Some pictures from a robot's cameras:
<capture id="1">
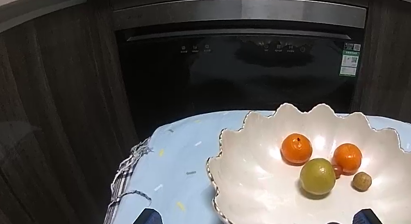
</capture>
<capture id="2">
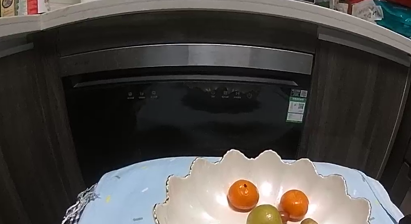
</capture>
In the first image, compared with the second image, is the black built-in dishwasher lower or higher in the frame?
higher
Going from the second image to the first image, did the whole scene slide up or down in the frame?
up
